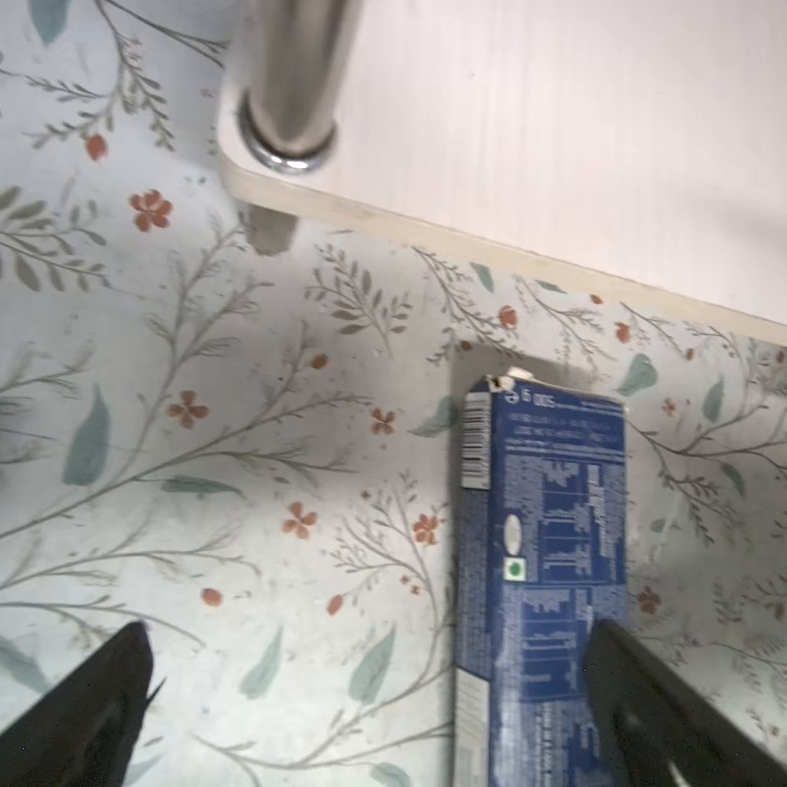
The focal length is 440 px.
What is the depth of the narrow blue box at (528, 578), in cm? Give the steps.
Real span ≈ 7.2 cm
Edge pixels: (458, 577), (625, 581)
Apparent span = sqrt((625 - 458)^2 + (581 - 577)^2) = 167 px
Distance = focal length * real span / apparent span = 440 * 7.2 / 167 = 19.0 cm
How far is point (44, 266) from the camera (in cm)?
16.8
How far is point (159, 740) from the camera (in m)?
0.159
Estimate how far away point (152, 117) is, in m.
0.188
